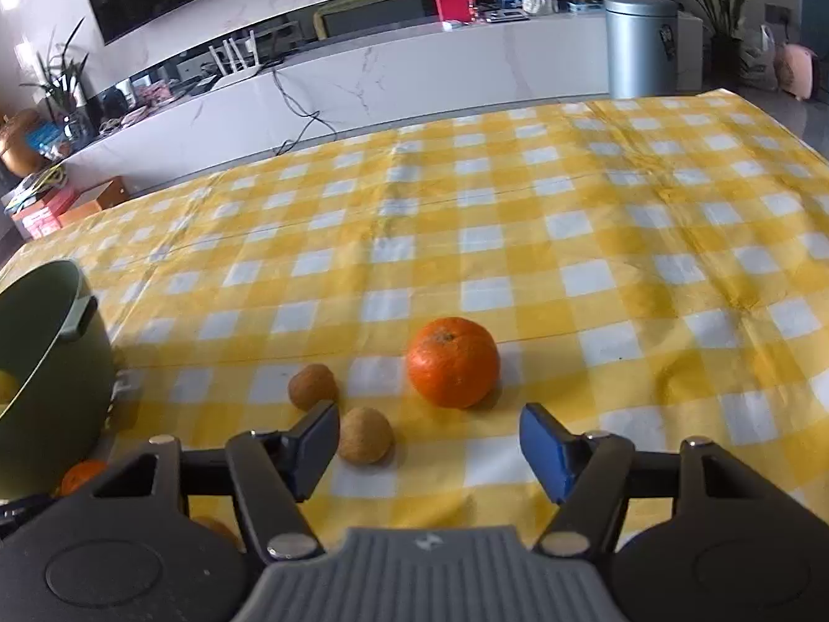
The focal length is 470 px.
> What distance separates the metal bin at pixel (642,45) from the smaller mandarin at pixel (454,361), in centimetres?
144.1 cm
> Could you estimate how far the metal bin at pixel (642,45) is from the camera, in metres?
1.188 m
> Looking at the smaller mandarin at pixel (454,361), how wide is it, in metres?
0.045 m
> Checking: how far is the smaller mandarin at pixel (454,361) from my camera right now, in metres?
0.206 m
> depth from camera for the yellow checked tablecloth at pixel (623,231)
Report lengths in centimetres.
29.6 cm
